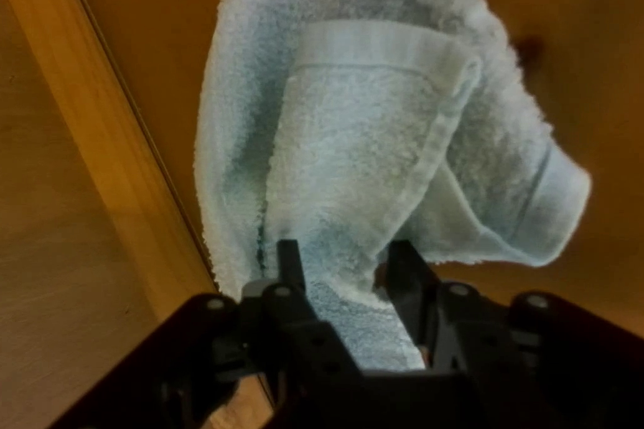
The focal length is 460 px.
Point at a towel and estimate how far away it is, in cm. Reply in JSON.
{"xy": [375, 141], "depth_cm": 14.8}
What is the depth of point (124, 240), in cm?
26.0
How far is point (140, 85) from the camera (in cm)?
26.9
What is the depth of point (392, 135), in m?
0.14
